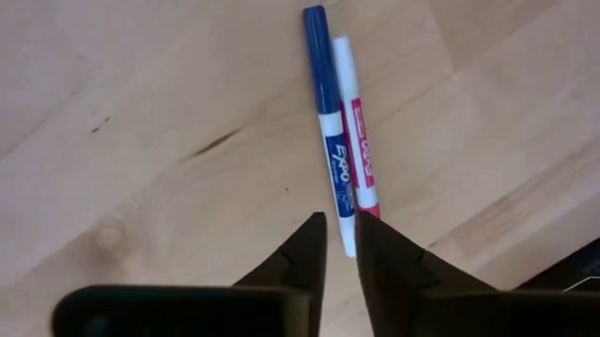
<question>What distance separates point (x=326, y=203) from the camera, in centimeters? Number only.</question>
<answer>18</answer>
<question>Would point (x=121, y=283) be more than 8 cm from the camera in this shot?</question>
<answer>Yes.</answer>
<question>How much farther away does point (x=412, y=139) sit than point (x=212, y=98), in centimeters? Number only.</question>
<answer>3</answer>
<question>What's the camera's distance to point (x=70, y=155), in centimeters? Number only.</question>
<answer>14</answer>
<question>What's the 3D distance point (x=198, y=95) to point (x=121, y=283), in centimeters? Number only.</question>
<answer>11</answer>
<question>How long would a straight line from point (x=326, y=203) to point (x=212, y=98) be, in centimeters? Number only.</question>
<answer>8</answer>
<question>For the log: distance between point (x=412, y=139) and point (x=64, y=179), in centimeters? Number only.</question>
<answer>18</answer>
